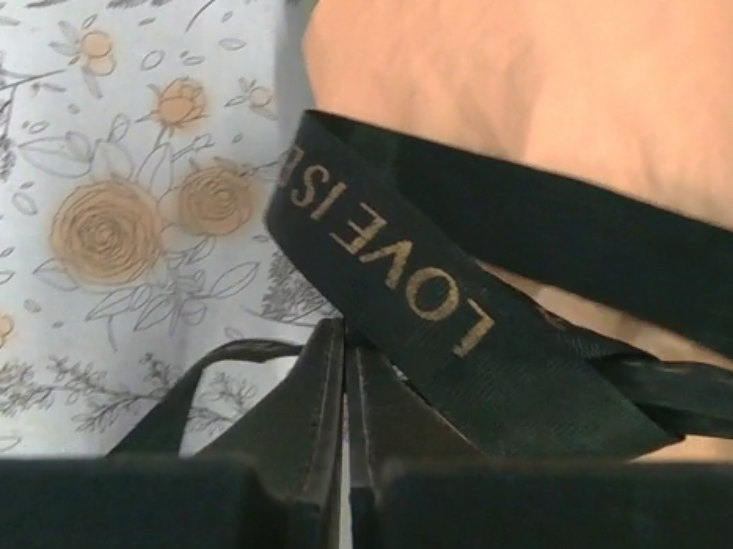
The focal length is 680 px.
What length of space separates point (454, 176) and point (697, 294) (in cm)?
5.4

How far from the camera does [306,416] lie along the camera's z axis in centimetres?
9.2

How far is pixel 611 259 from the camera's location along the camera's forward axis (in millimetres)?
139

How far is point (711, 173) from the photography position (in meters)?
0.161

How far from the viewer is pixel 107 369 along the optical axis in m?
0.239

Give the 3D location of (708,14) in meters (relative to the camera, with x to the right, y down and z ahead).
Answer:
(0.086, -0.065, 0.167)

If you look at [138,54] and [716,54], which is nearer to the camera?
[716,54]

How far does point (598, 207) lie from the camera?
140 millimetres

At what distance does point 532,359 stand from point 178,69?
0.191m

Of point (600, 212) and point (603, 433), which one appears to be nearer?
point (603, 433)

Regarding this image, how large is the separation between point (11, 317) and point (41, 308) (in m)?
0.010

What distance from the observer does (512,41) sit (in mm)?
170

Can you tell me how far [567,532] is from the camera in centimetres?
3.2

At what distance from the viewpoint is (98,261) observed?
0.242 metres

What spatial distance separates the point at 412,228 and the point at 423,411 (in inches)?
1.55

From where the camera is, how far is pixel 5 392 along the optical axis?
233 mm

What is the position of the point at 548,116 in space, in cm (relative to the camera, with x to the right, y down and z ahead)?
(4.4, -3.8, 16.4)

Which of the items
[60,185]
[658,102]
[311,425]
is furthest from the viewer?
[60,185]

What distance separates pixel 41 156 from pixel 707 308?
0.220 meters

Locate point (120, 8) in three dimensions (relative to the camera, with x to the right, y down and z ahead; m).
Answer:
(-0.094, -0.101, 0.251)

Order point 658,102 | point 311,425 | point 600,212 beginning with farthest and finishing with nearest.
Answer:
point 658,102 > point 600,212 > point 311,425

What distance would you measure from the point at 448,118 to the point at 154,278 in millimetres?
130

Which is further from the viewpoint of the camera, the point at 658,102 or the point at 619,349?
the point at 658,102
